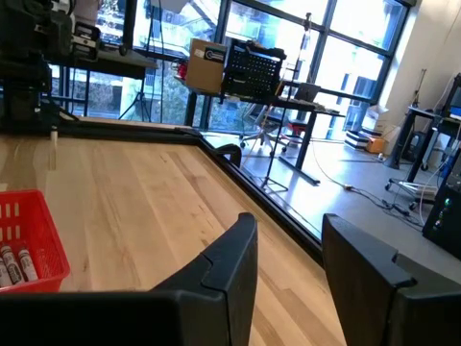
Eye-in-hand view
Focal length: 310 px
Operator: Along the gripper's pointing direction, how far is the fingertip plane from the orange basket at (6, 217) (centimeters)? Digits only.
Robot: 18.9
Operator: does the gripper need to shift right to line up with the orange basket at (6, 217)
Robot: No.
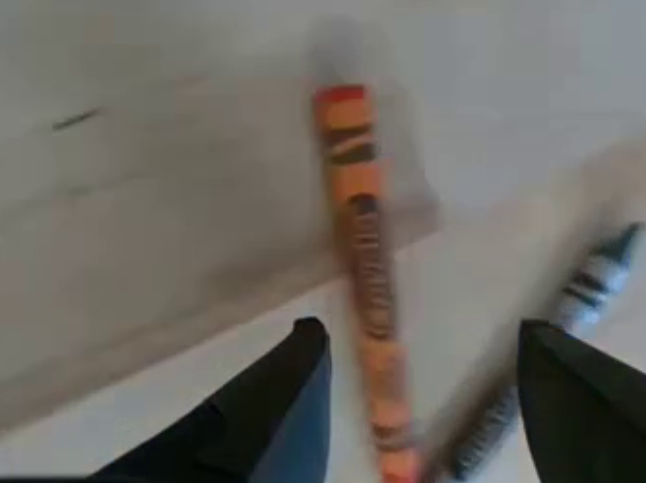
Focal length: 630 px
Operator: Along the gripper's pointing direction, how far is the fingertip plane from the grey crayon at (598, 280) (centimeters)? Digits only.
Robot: 3.6
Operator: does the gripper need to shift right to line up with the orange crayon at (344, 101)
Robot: No.
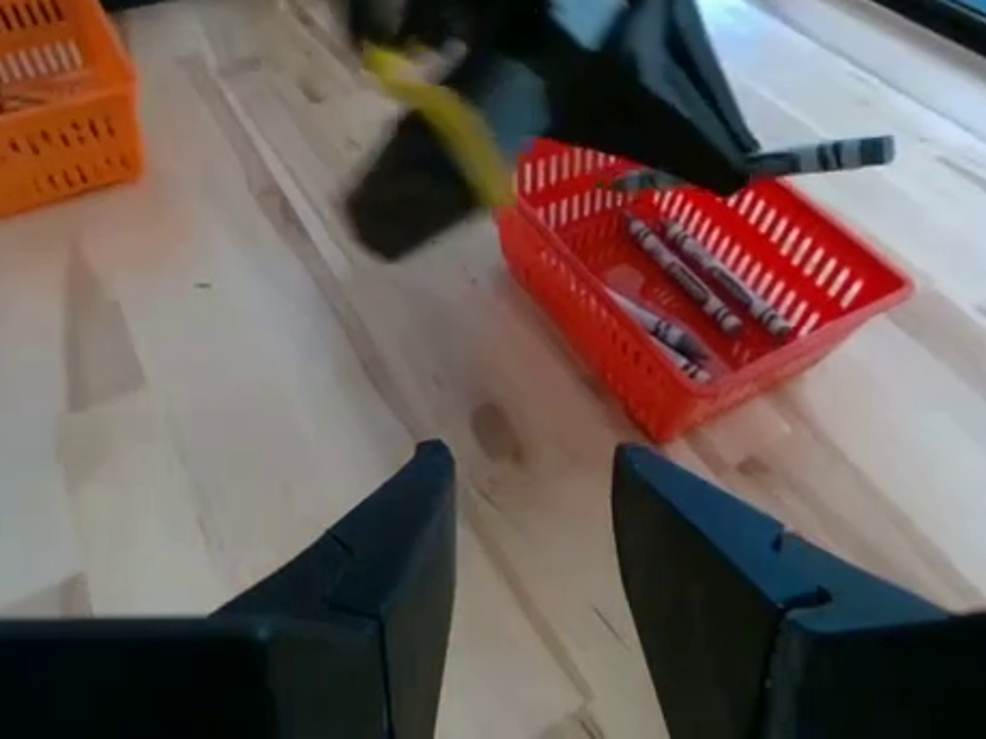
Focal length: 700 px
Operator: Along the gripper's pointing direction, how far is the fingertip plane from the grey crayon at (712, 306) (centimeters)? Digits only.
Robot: 21.0
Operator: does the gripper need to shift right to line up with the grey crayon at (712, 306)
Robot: Yes.
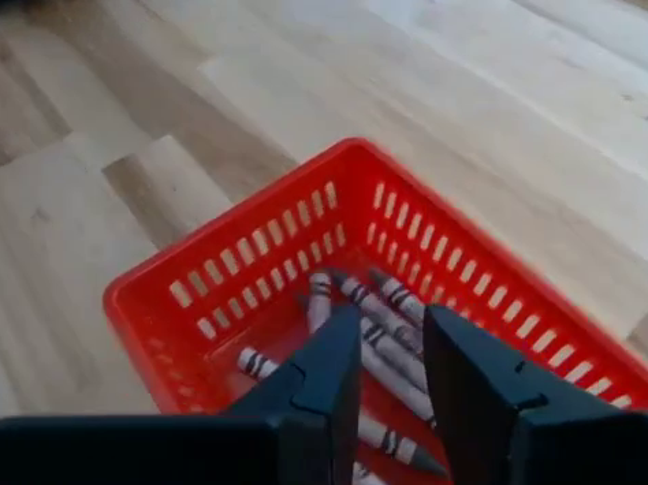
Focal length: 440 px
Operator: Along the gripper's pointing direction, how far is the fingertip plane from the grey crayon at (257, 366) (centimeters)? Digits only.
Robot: 5.4
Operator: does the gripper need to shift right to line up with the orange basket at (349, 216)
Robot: No.
